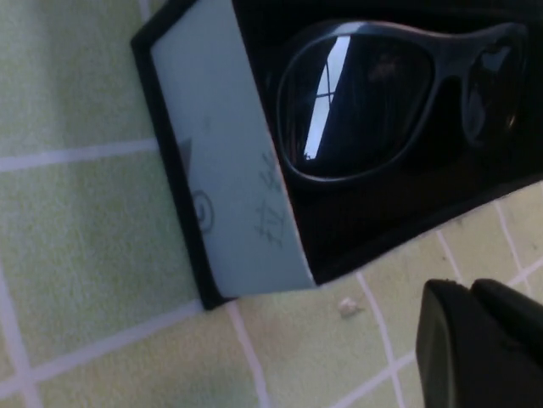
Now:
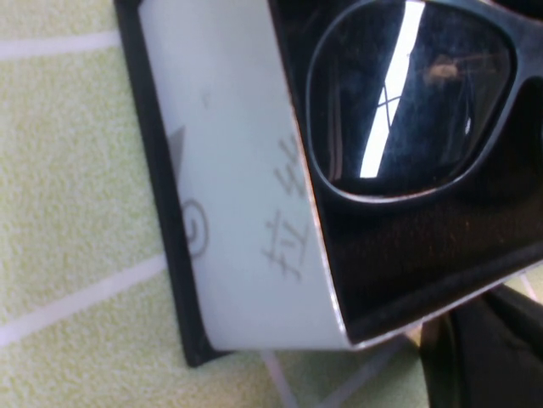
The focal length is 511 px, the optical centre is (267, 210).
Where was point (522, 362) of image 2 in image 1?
on the gripper
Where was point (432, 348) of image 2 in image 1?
on the gripper
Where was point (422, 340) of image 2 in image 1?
on the gripper
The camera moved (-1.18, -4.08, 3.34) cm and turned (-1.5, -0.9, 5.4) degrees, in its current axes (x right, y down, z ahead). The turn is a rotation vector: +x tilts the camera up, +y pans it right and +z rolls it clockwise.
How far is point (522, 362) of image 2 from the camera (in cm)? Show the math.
Match in image 1: it moves with the camera, so can't triangulate
Depth by eye: about 7.9 cm
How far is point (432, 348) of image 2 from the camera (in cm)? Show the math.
Match in image 1: it moves with the camera, so can't triangulate
Depth by eye: about 10.4 cm
